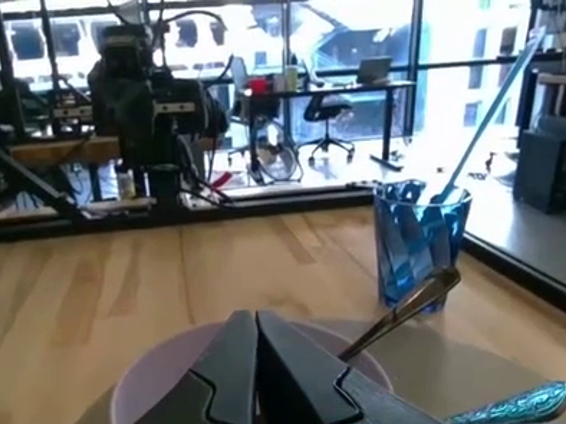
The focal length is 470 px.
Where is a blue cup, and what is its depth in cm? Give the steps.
Position in the image: (420, 223)
Edges: (377, 244), (461, 241)
Size in pixels = √((461 − 377)² + (244 − 241)²) = 84 px
Real size ≈ 7.4 cm
Distance = focal length × real size / size in pixels = 470 × 7.4 / 84 = 41.4 cm
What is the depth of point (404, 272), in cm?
44.6
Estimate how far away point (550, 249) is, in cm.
256.1
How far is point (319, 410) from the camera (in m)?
0.07
